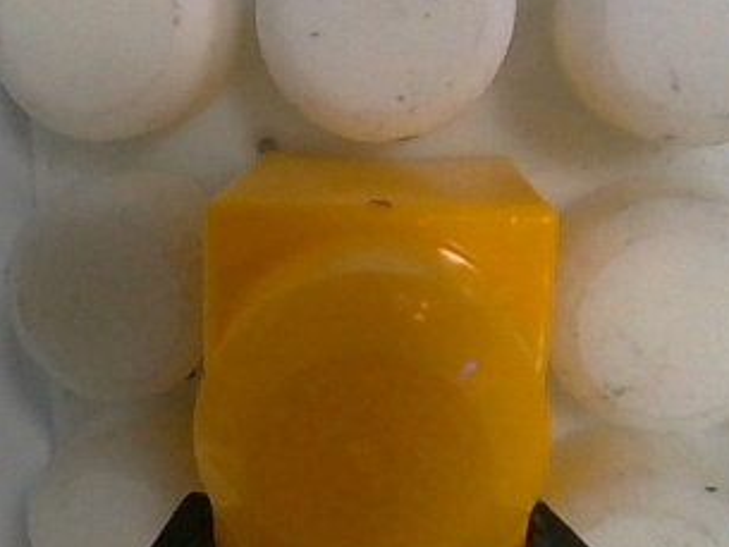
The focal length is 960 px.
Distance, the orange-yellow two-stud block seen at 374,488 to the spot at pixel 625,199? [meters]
0.055
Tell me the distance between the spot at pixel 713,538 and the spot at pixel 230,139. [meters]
0.077
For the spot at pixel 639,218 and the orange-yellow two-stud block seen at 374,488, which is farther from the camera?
spot at pixel 639,218
